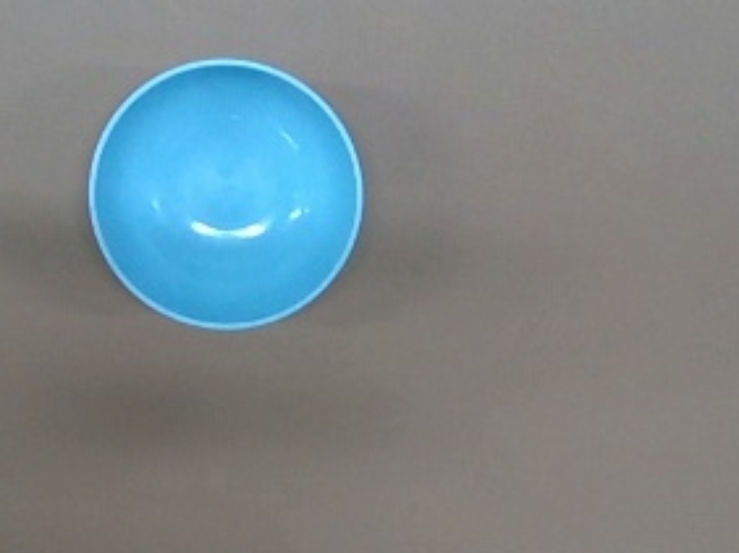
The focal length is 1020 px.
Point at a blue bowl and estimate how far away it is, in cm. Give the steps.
Position in the image: (224, 190)
Endpoints: (90, 195), (362, 195)
Apparent size = 362 - 90 = 272 px
True size ≈ 13.6 cm
Depth = focal length * true size / apparent size = 1020 * 13.6 / 272 = 51.0 cm
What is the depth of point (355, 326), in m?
0.581
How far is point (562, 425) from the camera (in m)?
0.607
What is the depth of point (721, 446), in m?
0.621
